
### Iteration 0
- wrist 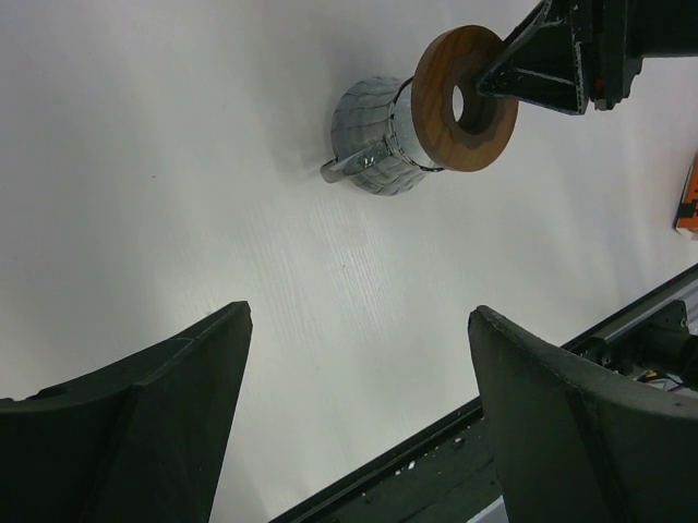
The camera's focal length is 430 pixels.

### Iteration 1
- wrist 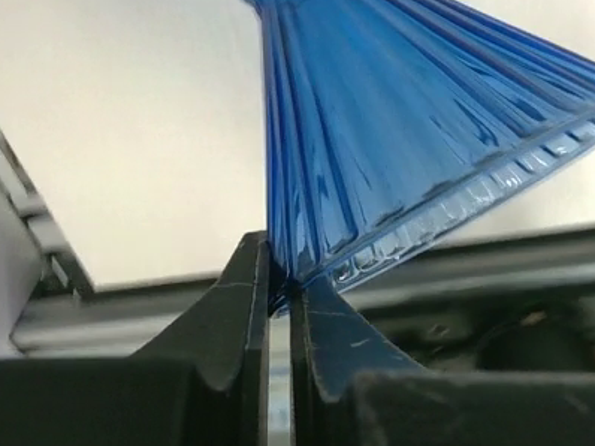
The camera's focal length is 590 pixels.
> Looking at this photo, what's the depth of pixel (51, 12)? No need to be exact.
22 cm
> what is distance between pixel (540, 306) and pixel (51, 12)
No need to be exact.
28 cm
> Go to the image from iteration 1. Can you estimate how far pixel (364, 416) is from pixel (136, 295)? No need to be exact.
34 cm
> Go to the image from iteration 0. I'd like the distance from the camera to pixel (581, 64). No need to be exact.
24 cm
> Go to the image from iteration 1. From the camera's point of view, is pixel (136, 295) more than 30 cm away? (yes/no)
Yes
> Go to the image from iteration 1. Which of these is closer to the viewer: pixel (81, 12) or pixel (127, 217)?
Pixel (81, 12)
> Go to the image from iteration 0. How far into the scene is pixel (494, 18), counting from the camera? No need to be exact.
46 cm
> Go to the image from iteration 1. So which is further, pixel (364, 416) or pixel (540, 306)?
Pixel (540, 306)
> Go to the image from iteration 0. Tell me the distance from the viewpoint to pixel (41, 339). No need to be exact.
32 cm
